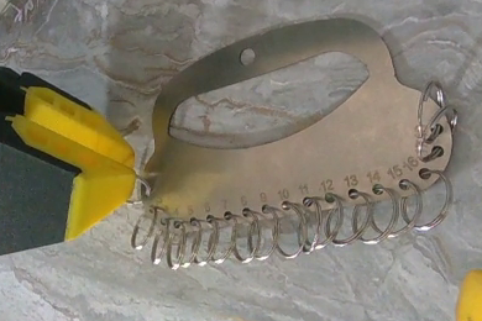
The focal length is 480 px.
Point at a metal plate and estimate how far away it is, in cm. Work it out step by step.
Location: (360, 148)
Endpoints: (283, 28), (301, 200)
Apparent size = √((301 - 283)² + (200 - 28)²) = 173 px
Physical size ≈ 7.7 cm
Depth = focal length · physical size / apparent size = 480 · 7.7 / 173 = 21.4 cm
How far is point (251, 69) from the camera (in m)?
0.23
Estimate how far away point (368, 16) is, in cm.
19.8
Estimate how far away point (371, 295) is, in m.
0.19
